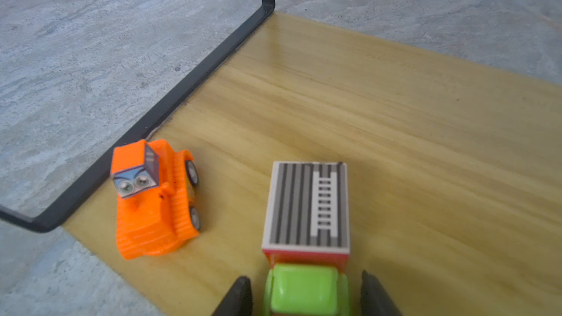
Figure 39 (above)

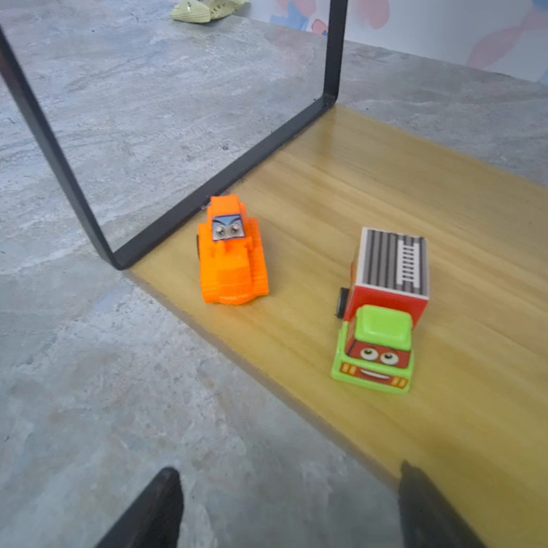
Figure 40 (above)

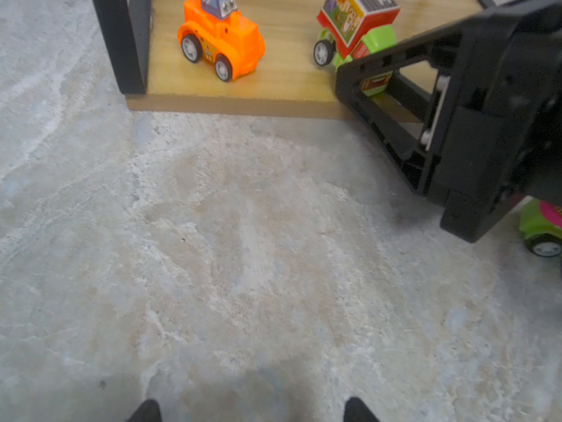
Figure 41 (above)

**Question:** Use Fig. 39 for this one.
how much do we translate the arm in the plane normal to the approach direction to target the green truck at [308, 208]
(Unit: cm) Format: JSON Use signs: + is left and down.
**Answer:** {"left_cm": -0.2, "down_cm": -3.4}

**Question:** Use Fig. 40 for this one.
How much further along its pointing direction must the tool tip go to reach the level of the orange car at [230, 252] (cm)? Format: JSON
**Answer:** {"answer_cm": 8.0}

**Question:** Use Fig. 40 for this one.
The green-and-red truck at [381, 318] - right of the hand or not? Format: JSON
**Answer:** {"answer": true}

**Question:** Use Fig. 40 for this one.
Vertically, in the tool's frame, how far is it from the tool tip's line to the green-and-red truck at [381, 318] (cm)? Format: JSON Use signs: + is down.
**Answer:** {"down_cm": -1.9}

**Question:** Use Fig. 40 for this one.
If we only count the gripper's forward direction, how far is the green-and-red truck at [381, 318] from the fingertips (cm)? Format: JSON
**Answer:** {"answer_cm": 4.6}

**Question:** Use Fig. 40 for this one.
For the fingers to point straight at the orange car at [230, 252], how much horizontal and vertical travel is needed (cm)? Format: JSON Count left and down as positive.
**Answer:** {"left_cm": 2.3, "down_cm": -2.9}

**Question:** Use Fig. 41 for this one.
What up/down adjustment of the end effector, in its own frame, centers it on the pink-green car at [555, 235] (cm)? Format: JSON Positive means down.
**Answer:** {"down_cm": -2.1}

